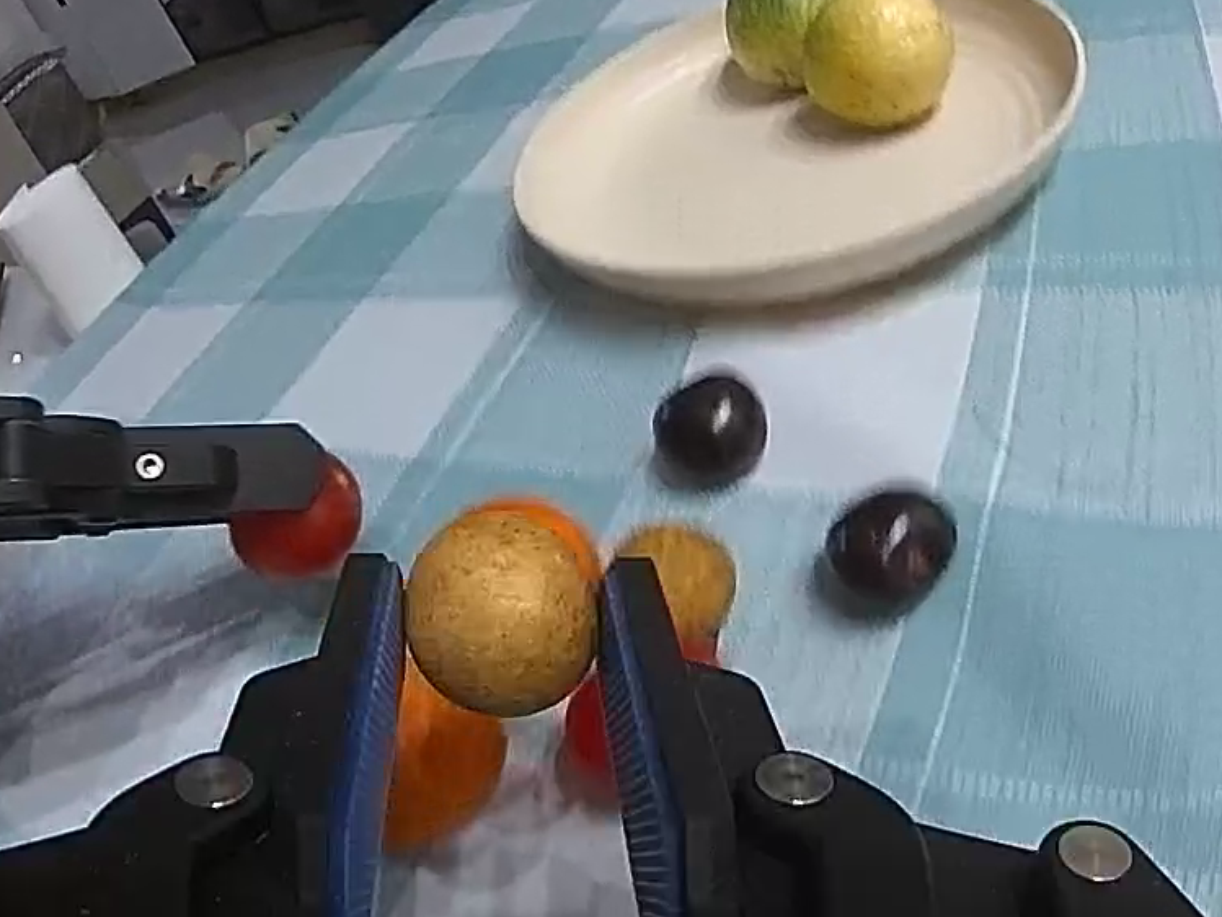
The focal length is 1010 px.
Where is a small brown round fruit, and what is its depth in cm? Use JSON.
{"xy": [498, 602], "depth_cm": 11.5}
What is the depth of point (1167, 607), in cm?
15.3
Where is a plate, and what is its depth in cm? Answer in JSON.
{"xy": [679, 183], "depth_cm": 34.2}
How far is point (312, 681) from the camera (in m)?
0.095
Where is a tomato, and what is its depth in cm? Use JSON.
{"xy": [281, 544], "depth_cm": 22.0}
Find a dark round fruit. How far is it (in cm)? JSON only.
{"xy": [707, 426], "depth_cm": 22.2}
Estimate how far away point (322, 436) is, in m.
0.322
